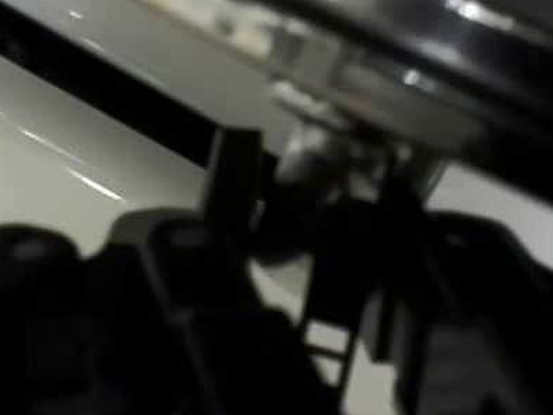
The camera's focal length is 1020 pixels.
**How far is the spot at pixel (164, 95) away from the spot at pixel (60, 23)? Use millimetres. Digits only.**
46

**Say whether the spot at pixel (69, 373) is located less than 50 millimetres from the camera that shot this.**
no

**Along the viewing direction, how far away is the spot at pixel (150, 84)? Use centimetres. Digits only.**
35.8

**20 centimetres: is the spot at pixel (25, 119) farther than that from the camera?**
yes

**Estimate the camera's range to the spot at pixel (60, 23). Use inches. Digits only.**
13.9

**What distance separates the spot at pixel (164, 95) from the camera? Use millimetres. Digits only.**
351

